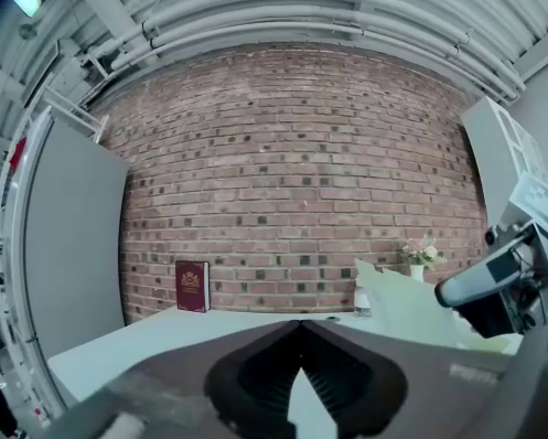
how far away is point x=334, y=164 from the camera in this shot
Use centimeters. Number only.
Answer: 72.3
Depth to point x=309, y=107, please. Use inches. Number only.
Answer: 31.2
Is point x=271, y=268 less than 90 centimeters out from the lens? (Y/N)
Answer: Y
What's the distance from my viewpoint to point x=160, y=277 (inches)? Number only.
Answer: 29.0
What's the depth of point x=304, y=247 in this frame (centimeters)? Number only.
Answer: 68.0
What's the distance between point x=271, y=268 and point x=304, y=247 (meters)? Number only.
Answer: 0.166
